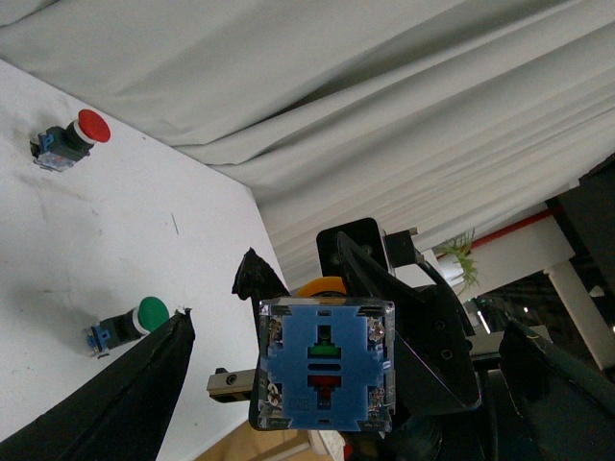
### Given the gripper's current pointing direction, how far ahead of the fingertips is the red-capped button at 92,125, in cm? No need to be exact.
33 centimeters.

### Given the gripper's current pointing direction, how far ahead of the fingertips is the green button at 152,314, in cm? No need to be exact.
20 centimeters.

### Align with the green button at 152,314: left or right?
Left.

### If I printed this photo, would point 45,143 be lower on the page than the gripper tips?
No.

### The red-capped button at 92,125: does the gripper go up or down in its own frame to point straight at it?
Down.

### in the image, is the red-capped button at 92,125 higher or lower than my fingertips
Higher.

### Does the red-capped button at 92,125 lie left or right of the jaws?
Left.

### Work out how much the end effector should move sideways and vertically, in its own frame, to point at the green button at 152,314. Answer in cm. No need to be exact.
16 centimeters to the left and 18 centimeters down.

